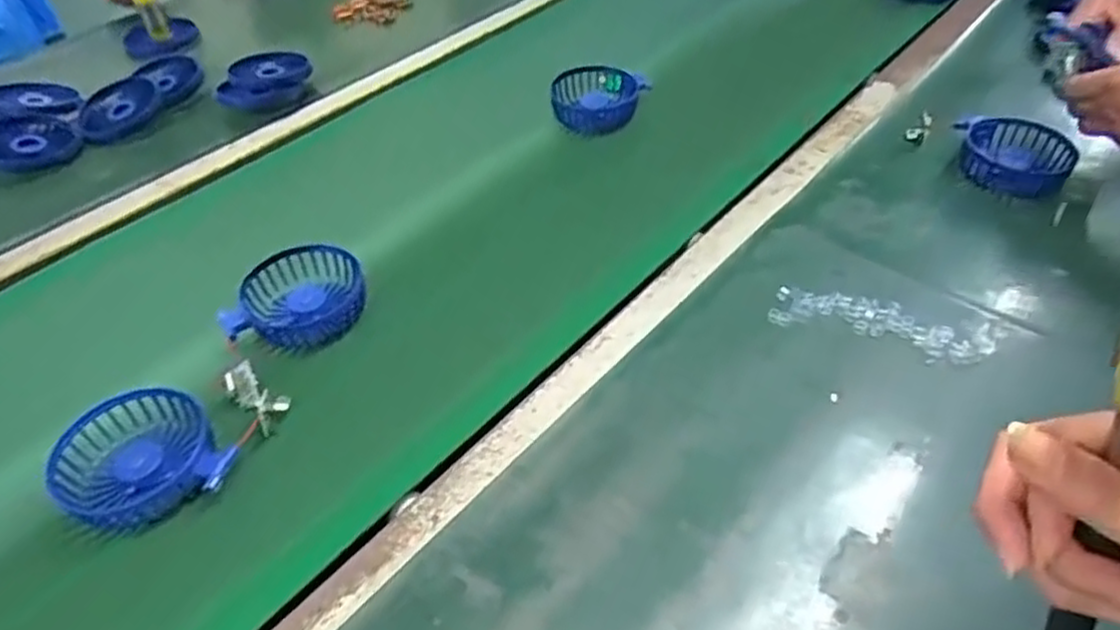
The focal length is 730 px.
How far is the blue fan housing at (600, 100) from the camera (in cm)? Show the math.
Edges: (550, 87), (651, 87)
Physical size ≈ 10.4 cm
Size in the image = 651 − 550 = 101 px
Distance from the camera = focal length × physical size ÷ size in the image = 730 × 10.4 ÷ 101 = 75.2 cm
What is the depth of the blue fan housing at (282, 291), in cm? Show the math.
Edges: (219, 311), (362, 311)
Physical size ≈ 10.8 cm
Size in the image = 362 − 219 = 143 px
Distance from the camera = focal length × physical size ÷ size in the image = 730 × 10.8 ÷ 143 = 55.1 cm
